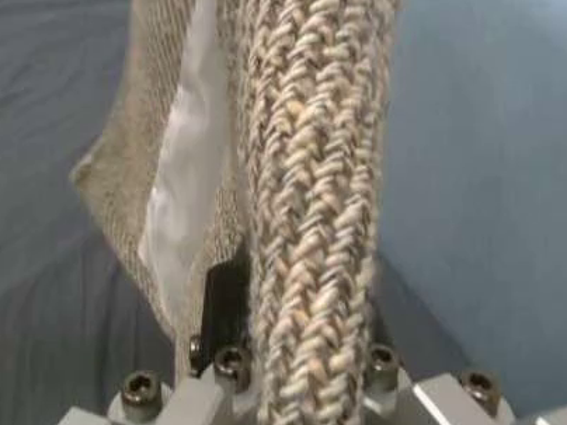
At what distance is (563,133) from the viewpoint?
20.46 inches

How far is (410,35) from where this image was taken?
0.62 m

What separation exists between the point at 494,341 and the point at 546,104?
0.828 feet

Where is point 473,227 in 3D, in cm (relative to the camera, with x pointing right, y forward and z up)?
(24.7, 62.8, -1.6)

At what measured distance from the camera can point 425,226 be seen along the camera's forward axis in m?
0.68

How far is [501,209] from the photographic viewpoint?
1.939ft

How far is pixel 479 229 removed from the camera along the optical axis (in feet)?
2.04

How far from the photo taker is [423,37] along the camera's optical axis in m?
0.61

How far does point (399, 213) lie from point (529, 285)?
0.19 meters

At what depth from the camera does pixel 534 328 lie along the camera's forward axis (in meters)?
0.60

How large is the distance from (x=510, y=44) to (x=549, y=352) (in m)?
0.29

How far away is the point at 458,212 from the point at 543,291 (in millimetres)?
122

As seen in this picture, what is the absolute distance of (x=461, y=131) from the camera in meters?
0.60

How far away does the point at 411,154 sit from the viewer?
2.186 feet

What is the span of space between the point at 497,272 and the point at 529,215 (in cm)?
7.7

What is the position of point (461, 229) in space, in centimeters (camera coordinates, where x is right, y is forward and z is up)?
(23.6, 64.2, -1.8)

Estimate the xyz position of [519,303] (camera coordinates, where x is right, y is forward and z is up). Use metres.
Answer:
(0.299, 0.608, -0.088)

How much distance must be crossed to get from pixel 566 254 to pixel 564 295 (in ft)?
0.13
